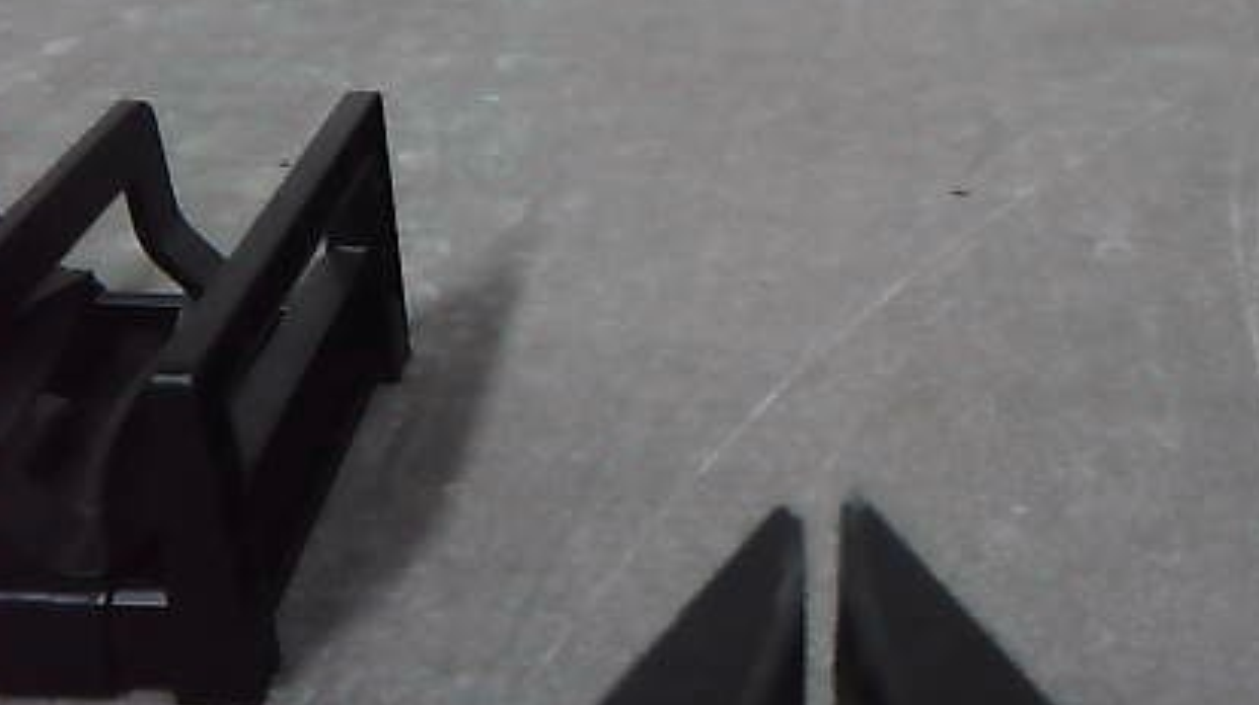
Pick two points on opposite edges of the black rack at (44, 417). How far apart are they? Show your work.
Real span ≈ 13.0 cm
Edge pixels: (112, 107), (112, 691)
Span in the image = 691 - 107 = 584 px
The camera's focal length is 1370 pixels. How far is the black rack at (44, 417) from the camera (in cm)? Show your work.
Depth = focal length · real span / span in the image = 1370 · 13.0 / 584 = 30.5 cm
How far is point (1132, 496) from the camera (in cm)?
33.6
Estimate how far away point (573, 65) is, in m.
0.543
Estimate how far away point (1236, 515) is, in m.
0.333
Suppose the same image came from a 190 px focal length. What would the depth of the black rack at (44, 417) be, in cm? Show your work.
Depth = focal length · real span / span in the image = 190 · 13.0 / 584 = 4.2 cm
